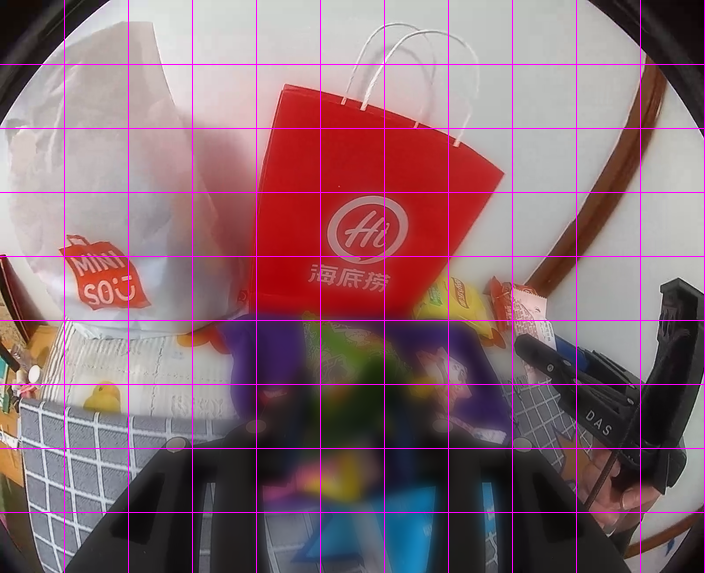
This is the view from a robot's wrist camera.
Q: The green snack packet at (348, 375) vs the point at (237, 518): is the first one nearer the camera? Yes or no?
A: no
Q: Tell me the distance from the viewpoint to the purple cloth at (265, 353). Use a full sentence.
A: The image puts the purple cloth at (265, 353) at a depth of 29.6 centimetres.
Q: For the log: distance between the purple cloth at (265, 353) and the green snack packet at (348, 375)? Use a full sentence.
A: The actual distance between the purple cloth at (265, 353) and the green snack packet at (348, 375) is close to 22.0 centimetres.
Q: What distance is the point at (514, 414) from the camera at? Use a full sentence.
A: Along the camera's viewing axis, the point at (514, 414) is 35.3 centimetres out.
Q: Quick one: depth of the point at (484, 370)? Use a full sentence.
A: The range from the camera to the point at (484, 370) is 36.0 centimetres.
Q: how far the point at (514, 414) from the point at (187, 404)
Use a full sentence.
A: distance from the point at (514, 414) to the point at (187, 404) is roughly 45.9 centimetres
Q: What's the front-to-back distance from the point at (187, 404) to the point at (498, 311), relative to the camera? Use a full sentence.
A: The difference in camera distance, the point at (498, 311) minus the point at (187, 404), is 28.6 centimetres.
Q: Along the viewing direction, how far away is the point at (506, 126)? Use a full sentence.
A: The distance from the camera to the point at (506, 126) comes out to 29.0 centimetres.
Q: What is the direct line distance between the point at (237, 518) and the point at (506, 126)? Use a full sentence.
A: The distance of the point at (237, 518) from the point at (506, 126) is about 48.1 centimetres.
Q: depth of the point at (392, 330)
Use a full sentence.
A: The point at (392, 330) lies at roughly 36.6 centimetres from the camera.
